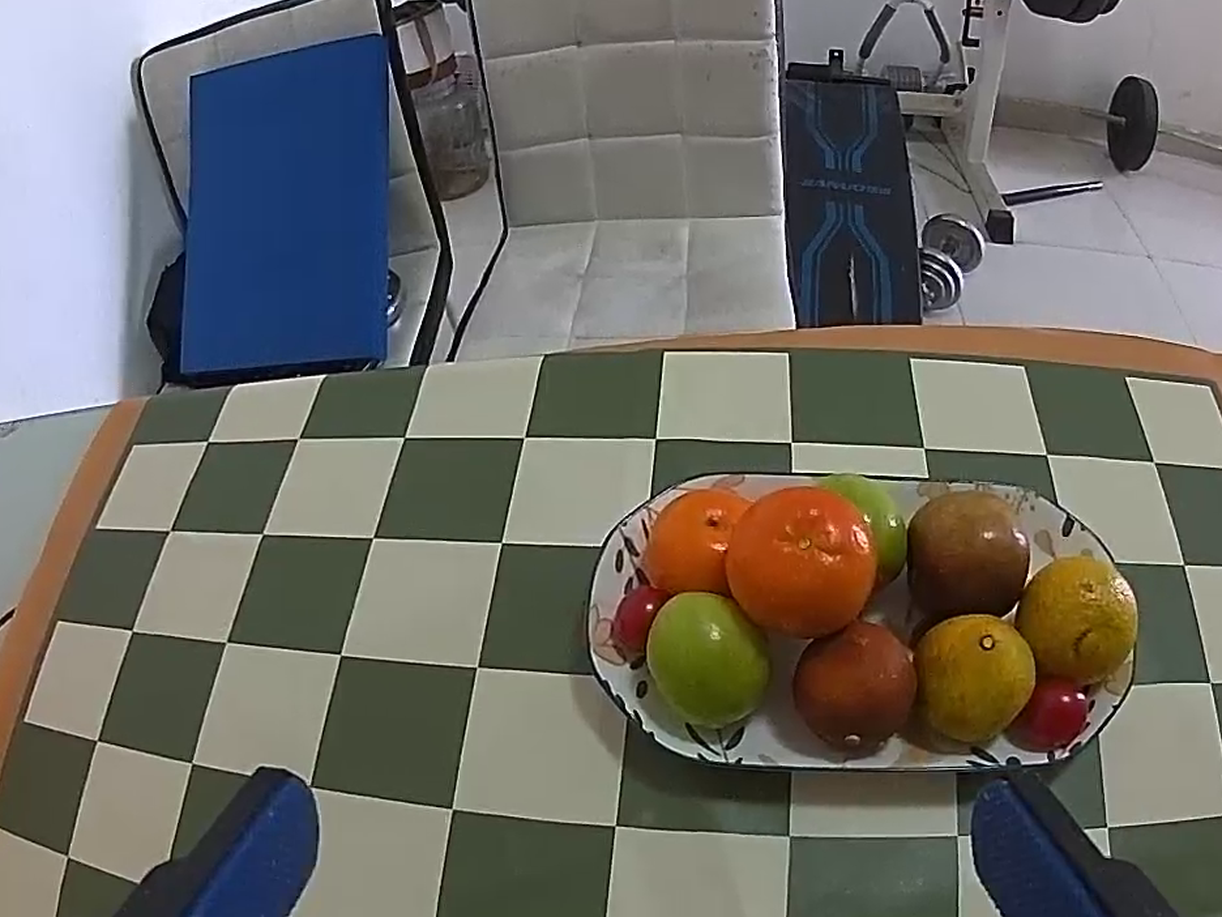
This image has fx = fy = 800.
> Hey, quick question: would the dark reddish-brown fruit at (853, 682) be too wide for the gripper if the fingers open to 3 cm?
yes
> Is the large orange at (802, 559) wider than a width of 10 cm?
no
> In the wrist camera image, does the small red fruit at (1049, 715) need to be moved right or left to be at the green apple?
left
> Image question: is the large orange at (802, 559) up or down from the small red fruit at (1049, 715)?
up
